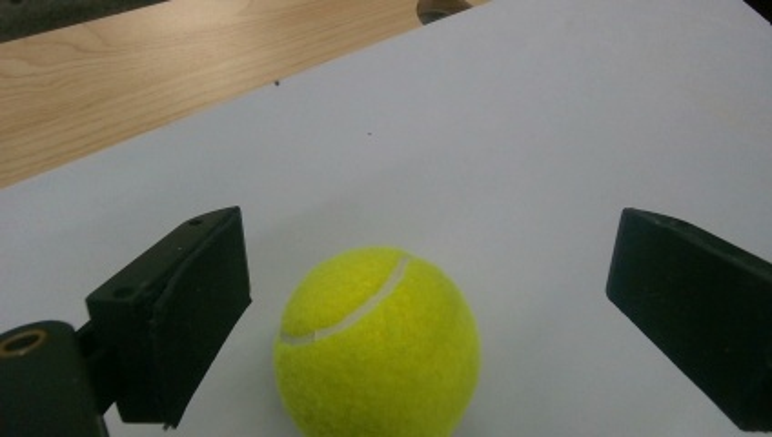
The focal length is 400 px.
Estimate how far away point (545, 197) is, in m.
0.21
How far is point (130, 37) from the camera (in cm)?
22.4
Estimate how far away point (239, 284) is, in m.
0.09
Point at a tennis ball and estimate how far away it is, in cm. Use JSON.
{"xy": [375, 346], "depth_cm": 10.1}
